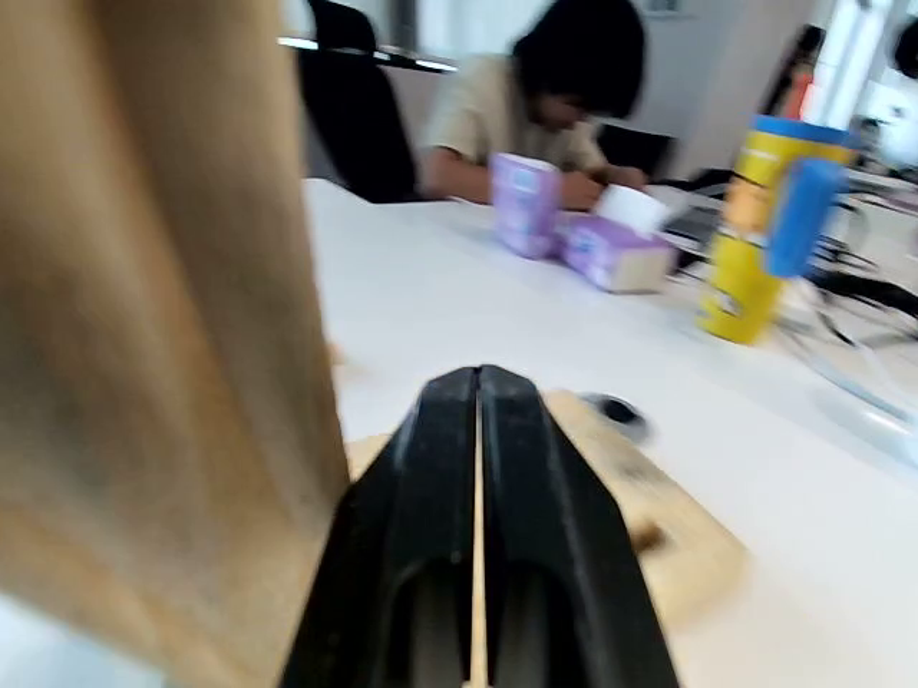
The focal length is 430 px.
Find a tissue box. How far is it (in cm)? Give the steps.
Location: (623, 261)
Edge pixels: (565, 241), (666, 274)
Size in the image = sqrt((666 - 565)^2 + (274 - 241)^2) = 106 px
Physical size ≈ 14.0 cm
Distance from the camera = focal length * physical size / size in the image = 430 * 14.0 / 106 = 56.8 cm
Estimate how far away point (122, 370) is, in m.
0.07
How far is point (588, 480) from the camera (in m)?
0.07
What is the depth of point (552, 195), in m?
0.59
